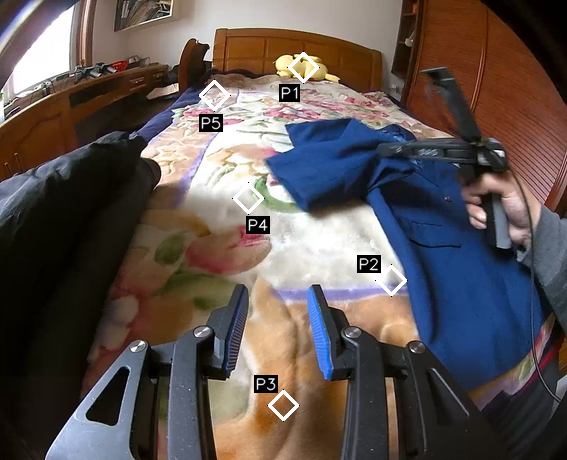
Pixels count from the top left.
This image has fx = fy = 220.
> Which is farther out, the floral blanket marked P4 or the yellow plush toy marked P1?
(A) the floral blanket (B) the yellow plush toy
B
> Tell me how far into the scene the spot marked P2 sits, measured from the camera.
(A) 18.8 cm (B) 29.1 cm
A
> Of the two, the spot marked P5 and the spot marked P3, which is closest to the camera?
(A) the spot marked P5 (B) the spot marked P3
B
